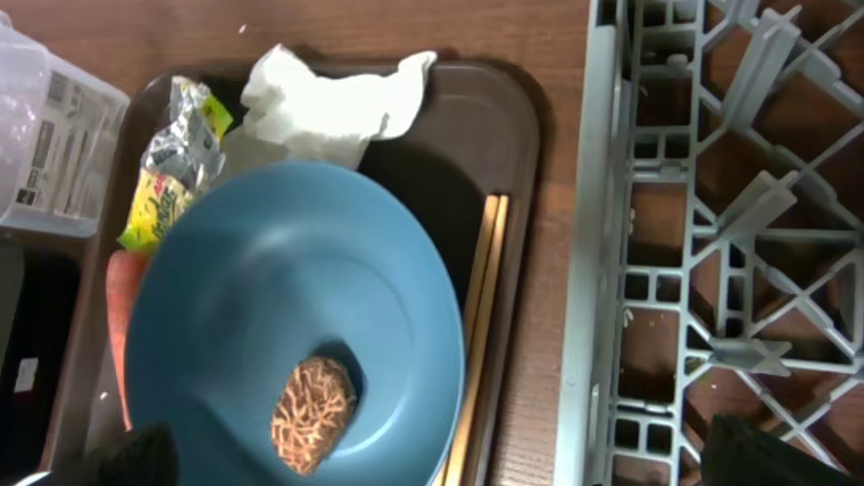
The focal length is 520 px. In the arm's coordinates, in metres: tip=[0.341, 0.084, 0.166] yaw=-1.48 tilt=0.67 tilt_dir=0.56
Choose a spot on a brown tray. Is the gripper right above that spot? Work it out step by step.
Brown tray: pixel (462, 158)
Spot straight below the gripper: (560, 394)
Gap right in the picture ≈ -0.050 m
Gap up in the picture ≈ 0.128 m
Picture right, in the arm's axes = (cos(yaw), sin(yaw)) = (cos(-1.48), sin(-1.48)) = (0.091, -0.996)
Picture up, in the arm's axes = (-sin(yaw), cos(yaw)) = (0.996, 0.091)
Move = gap right × picture right + gap up × picture up = -0.050 × (0.091, -0.996) + 0.128 × (0.996, 0.091) = (0.123, 0.061) m
New position = tip + move = (0.341, 0.084) + (0.123, 0.061) = (0.464, 0.145) m
Distance to move = √(0.123² + 0.061²) = 0.137 m
Lined up (within 0.02 m)? 0.137 ≥ 0.02, so no
